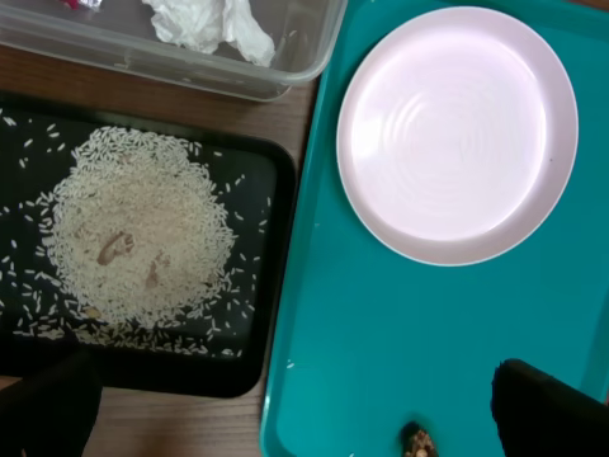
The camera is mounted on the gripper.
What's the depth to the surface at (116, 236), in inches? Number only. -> 11.7
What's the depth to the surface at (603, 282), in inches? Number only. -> 14.3
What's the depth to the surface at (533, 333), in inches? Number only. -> 14.3
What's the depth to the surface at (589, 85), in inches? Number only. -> 13.0
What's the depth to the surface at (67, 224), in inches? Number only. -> 11.5
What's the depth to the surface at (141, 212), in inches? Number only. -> 11.7
